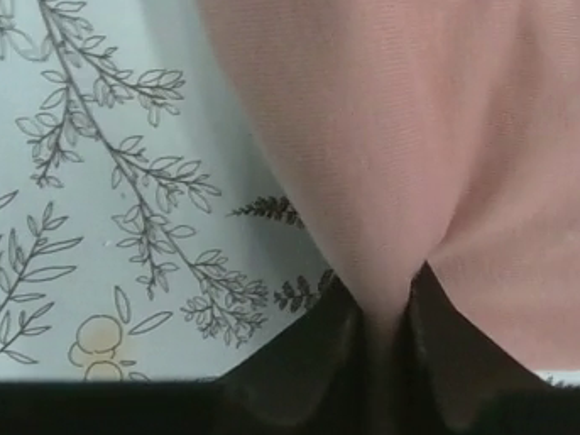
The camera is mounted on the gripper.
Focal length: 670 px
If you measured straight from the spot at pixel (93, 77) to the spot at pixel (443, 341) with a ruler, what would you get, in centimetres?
8.5 cm
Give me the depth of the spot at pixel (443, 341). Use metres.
0.093 m
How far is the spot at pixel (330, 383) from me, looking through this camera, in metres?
0.079 m
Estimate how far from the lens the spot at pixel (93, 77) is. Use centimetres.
13.4 cm
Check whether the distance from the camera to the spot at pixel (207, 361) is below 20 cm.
yep
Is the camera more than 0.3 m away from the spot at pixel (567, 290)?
nope
